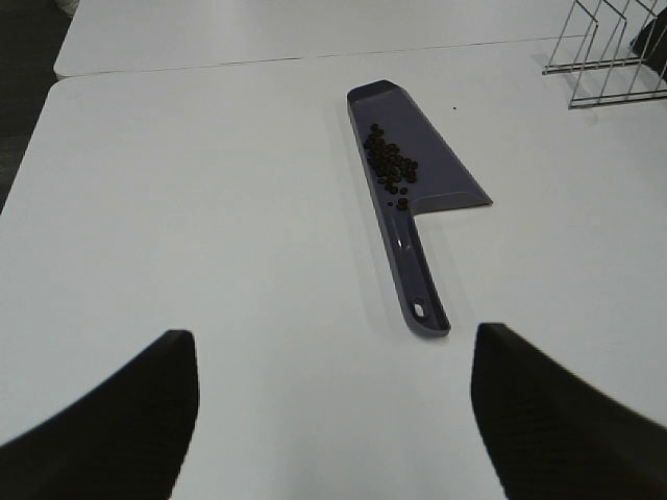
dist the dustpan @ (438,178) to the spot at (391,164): 2.0in
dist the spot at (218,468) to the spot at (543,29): 27.1in
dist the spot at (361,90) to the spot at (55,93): 14.5in
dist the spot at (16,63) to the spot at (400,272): 84.4in
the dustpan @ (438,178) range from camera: 21.0in
